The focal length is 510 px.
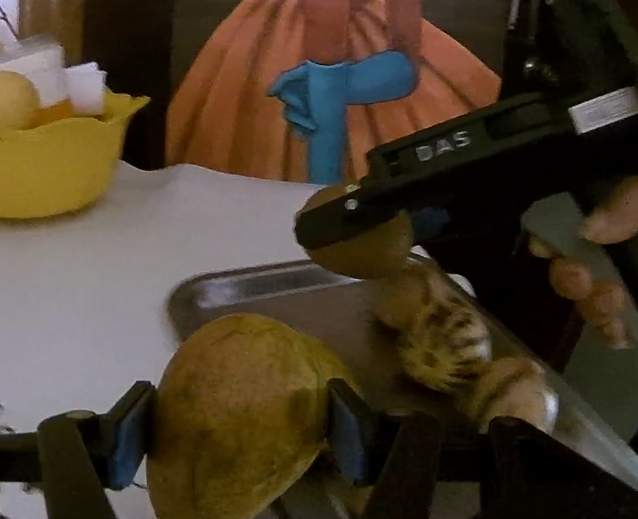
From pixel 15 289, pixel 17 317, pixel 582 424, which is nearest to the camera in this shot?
pixel 582 424

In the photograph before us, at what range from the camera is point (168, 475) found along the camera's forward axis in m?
0.118

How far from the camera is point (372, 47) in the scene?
2.538 feet

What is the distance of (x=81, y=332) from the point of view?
0.277 metres

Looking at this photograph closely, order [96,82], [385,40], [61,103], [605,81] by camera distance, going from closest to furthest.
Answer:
1. [605,81]
2. [61,103]
3. [96,82]
4. [385,40]

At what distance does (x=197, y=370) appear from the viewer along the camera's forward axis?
125 millimetres

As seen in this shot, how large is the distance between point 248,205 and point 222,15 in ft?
1.228

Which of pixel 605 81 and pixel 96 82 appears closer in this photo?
pixel 605 81

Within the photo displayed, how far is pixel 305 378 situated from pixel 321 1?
73.0 cm

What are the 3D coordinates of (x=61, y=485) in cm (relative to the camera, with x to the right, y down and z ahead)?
(-3.9, 3.6, 6.6)

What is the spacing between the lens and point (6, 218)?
0.386 meters

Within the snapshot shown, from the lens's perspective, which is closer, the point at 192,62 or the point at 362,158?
the point at 192,62

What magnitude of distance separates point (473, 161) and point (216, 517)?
14.8 centimetres

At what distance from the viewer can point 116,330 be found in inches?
11.24

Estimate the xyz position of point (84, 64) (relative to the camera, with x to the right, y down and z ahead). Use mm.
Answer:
(-254, -222, 487)

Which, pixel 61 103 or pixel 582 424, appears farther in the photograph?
pixel 61 103

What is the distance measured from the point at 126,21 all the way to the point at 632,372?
0.979 meters

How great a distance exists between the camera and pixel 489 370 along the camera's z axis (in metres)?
0.244

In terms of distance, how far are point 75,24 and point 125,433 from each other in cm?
51.0

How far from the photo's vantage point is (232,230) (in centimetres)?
44.1

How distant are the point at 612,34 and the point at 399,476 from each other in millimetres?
174

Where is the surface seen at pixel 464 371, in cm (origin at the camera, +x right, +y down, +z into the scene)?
(7.8, 5.8, 25.4)

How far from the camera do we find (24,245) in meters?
0.352
